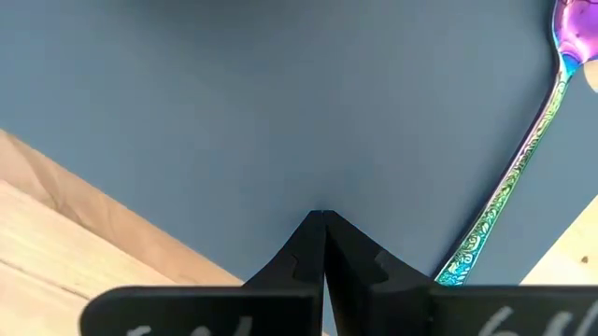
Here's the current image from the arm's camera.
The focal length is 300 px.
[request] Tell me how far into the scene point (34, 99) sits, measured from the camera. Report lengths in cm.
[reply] 10.6 centimeters
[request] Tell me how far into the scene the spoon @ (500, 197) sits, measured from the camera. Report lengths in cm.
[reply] 11.1 centimeters
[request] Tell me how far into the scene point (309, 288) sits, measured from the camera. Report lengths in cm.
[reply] 3.5 centimeters
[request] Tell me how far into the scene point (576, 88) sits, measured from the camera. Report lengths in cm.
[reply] 10.6 centimeters
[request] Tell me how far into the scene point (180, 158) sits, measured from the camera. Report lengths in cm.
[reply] 11.0 centimeters
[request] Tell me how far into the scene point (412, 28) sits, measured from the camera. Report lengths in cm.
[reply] 10.3 centimeters
